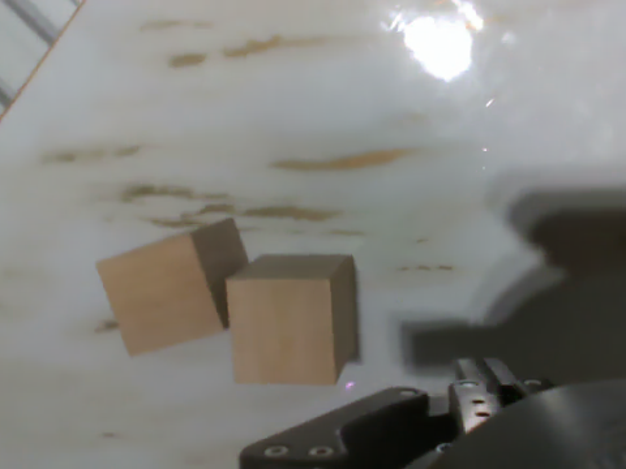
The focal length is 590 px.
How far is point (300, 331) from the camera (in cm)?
26.2
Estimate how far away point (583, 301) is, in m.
0.289
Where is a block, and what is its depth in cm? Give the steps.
Position in the image: (164, 279)
Endpoints: (164, 240), (197, 338)
Span in the image = √((197 - 164)² + (338 - 240)²) = 103 px
Real span ≈ 4.7 cm
Distance from the camera = focal length × real span / span in the image = 590 × 4.7 / 103 = 26.9 cm
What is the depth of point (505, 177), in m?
0.283
